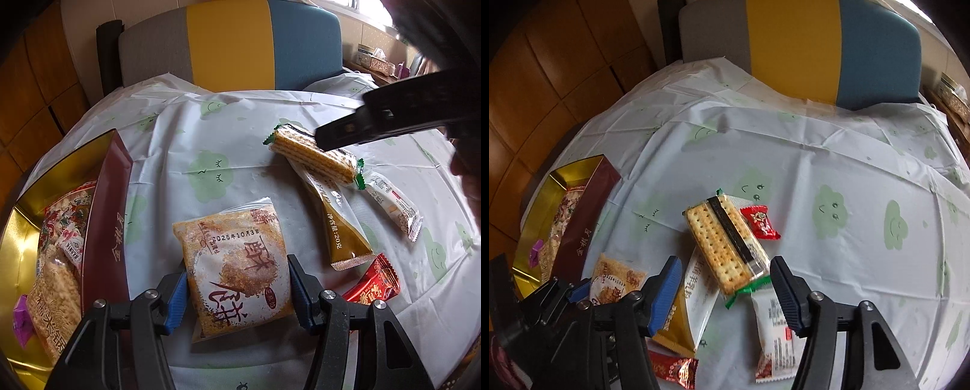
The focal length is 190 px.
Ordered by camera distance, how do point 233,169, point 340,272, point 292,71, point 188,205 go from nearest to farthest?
point 340,272, point 188,205, point 233,169, point 292,71

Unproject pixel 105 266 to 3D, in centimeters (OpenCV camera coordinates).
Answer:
(-8.4, 3.6, 8.9)

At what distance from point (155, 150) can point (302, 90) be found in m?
0.800

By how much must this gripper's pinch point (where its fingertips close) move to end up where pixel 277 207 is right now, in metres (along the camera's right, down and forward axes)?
(0.032, -0.036, 0.019)

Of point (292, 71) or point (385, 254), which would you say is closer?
point (385, 254)

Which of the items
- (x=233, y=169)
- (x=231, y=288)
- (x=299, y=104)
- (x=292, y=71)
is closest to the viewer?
(x=231, y=288)

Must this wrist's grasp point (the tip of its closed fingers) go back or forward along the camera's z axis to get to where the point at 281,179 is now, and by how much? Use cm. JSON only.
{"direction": "forward", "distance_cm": 3.8}

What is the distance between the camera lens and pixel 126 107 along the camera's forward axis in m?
0.337

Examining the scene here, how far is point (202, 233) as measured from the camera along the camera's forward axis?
11.0 centimetres

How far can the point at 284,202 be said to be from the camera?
15.3 cm

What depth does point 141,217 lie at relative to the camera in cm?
15.2

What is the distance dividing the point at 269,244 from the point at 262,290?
2.8cm

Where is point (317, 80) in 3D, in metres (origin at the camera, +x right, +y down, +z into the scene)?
(0.376, -0.619, 0.669)

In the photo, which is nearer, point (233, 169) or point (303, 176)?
point (303, 176)

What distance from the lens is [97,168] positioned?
18.3cm

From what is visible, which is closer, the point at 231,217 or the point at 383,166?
the point at 231,217

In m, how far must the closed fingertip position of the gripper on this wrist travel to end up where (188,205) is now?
0.060

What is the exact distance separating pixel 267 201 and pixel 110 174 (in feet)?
0.434

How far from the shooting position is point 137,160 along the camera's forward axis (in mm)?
197

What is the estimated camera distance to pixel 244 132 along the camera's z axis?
0.708ft

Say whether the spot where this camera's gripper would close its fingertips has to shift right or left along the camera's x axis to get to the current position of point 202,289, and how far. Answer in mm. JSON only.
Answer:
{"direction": "left", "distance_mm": 19}

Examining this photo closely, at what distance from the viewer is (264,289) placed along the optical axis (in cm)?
9.1

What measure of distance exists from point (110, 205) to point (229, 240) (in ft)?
0.315

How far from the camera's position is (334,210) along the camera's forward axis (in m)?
0.131

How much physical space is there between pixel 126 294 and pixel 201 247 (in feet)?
0.232

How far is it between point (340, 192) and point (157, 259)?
16.2cm

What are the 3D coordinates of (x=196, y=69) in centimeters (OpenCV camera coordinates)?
(-18.7, -62.5, 63.3)
